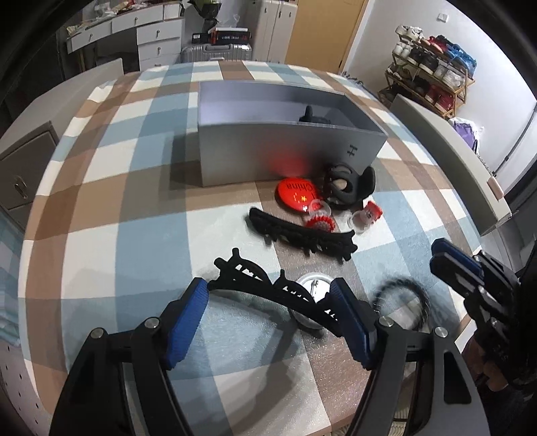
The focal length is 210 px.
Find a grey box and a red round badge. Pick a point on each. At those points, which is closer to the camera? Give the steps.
Grey box: pixel (252, 137), depth ≈ 14.2 cm
Red round badge: pixel (297, 193), depth ≈ 18.0 cm
Compare the depths: 14.2 < 18.0
Closer: grey box
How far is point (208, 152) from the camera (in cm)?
14.3
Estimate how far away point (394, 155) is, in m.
0.28
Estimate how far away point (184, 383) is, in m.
0.10
